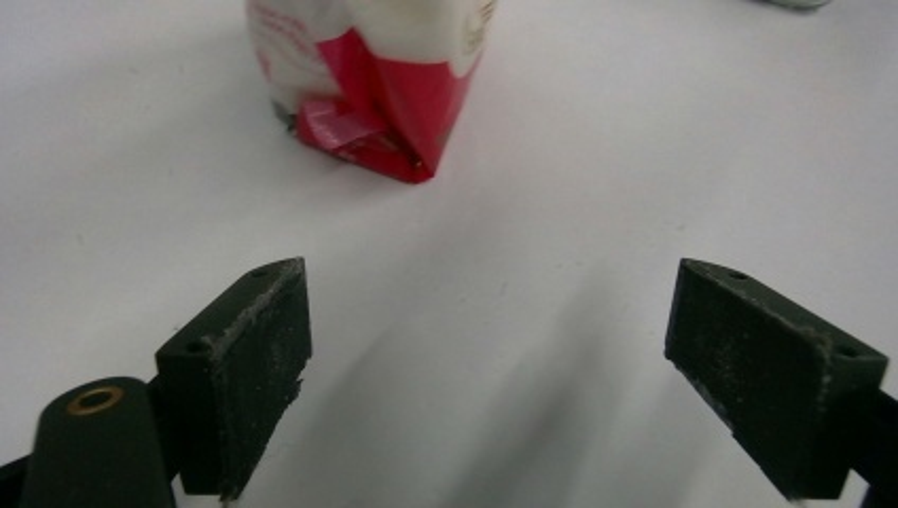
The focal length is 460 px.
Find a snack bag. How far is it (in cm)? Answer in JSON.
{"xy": [369, 60], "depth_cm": 10.3}
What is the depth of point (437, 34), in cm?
10.2
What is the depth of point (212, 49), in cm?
18.3
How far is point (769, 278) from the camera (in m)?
0.144
